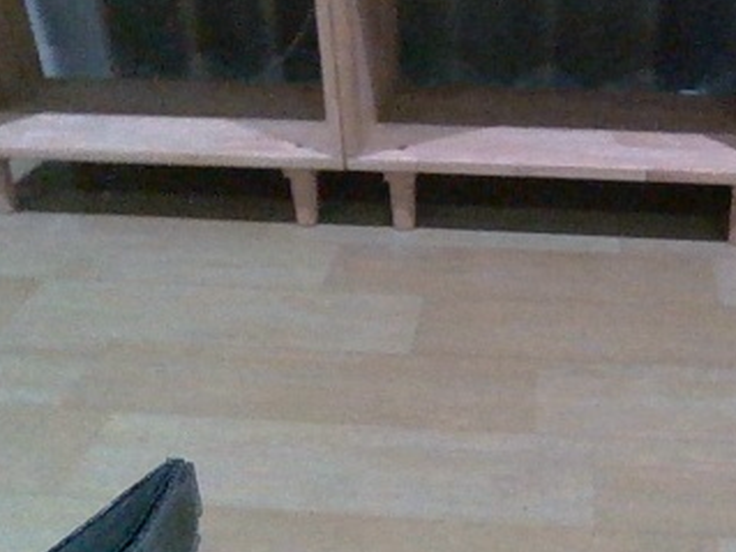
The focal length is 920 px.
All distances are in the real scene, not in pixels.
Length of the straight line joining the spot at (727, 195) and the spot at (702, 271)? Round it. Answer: ~0.22m
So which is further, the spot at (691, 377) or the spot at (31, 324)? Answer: the spot at (31, 324)
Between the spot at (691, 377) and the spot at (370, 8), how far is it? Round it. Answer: ~0.66m
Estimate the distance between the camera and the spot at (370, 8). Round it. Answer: ~1.25m
